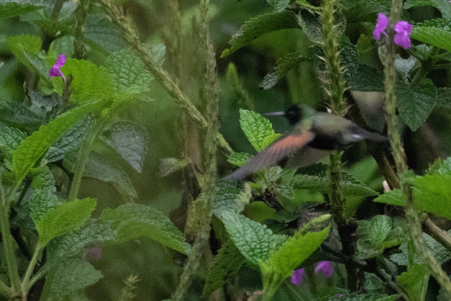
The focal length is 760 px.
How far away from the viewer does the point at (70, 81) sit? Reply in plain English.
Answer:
From the viewpoint of this photo, the point at (70, 81) is 16.7 inches away.
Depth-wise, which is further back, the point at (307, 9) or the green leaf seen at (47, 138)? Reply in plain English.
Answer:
Between the point at (307, 9) and the green leaf seen at (47, 138), the more distant from the lens is the point at (307, 9).
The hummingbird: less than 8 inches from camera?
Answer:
No.
